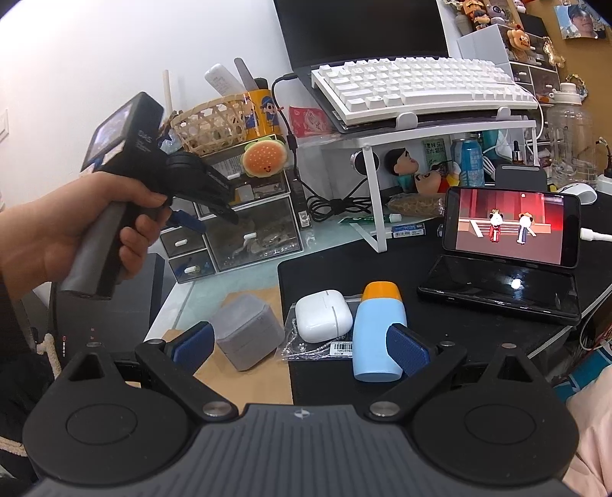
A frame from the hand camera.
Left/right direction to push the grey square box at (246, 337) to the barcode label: right.
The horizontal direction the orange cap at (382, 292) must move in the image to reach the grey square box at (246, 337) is left.
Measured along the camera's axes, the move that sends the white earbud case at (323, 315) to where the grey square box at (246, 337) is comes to 2.3 in left, 0.6 in down and 0.3 in back.
